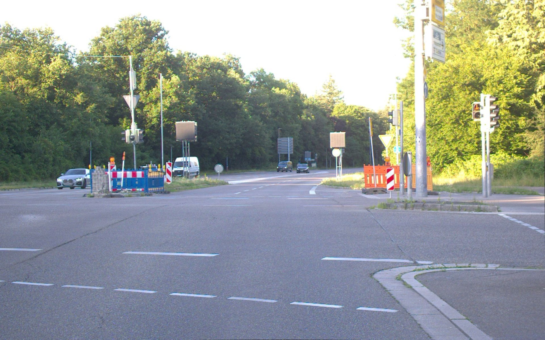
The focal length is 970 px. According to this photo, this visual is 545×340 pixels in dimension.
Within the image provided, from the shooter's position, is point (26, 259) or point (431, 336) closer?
point (431, 336)

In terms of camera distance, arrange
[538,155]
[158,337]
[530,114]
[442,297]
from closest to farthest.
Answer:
[158,337]
[442,297]
[538,155]
[530,114]

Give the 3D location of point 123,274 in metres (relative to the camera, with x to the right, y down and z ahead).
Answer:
(-1.81, 1.32, 11.95)

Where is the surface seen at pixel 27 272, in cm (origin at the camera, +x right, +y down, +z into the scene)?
(-310, 134, 1237)

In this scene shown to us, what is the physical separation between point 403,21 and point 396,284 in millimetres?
70050

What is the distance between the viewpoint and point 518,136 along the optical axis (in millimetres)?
59701

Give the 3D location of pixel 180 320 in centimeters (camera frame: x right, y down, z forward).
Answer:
(-81, 137, 870)

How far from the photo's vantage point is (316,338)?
7902 millimetres

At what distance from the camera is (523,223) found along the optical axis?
1862cm

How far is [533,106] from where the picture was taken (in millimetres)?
63020

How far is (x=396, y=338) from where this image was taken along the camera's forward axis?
7889mm

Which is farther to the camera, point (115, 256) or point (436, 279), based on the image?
point (115, 256)

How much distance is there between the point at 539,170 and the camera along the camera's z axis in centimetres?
4916

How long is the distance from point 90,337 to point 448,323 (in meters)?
3.12

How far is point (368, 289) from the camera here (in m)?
10.5

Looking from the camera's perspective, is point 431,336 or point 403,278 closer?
point 431,336

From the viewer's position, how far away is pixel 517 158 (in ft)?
170

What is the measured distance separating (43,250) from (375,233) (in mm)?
5616

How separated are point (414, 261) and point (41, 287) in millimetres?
4879

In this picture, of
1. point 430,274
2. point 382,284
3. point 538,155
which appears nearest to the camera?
point 382,284

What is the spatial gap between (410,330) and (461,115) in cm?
5234

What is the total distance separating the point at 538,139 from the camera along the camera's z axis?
185 ft

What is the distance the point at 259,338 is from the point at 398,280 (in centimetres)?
380
